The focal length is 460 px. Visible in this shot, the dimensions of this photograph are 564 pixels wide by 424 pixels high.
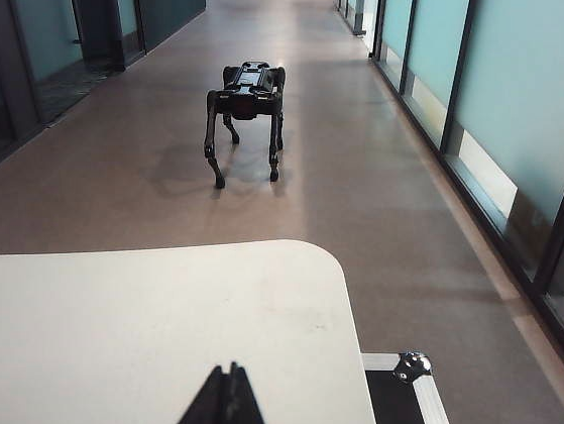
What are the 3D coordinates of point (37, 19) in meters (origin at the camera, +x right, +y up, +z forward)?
(-1.457, 1.147, 2.718)

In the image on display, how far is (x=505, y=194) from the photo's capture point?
1.87 meters

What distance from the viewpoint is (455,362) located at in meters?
1.28

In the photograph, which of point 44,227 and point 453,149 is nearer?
point 44,227

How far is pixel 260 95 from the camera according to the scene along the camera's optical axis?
1952mm

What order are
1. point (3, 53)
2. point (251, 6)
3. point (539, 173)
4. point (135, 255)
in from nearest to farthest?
point (135, 255) < point (539, 173) < point (3, 53) < point (251, 6)

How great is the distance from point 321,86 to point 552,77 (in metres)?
2.38

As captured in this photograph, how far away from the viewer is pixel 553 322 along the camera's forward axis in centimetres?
137.6

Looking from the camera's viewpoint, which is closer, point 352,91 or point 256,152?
point 256,152

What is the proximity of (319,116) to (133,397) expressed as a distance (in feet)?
9.61

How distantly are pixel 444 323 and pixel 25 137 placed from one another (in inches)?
94.34

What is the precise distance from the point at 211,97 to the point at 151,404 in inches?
71.01

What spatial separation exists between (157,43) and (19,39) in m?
2.59

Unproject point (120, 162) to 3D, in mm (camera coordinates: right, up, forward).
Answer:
(-847, 262, 2397)

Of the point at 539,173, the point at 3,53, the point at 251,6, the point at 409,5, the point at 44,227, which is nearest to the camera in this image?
the point at 539,173

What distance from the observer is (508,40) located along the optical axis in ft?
5.78

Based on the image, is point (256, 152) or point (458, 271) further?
point (256, 152)

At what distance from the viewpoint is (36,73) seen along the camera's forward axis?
2749 mm

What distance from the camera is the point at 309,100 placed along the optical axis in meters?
3.39

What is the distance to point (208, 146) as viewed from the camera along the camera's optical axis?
6.457 feet

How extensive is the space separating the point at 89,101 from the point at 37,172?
1185 millimetres

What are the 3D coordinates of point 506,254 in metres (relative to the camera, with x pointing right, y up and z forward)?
(0.815, -0.155, 1.686)

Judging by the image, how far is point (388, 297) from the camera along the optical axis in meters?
1.52
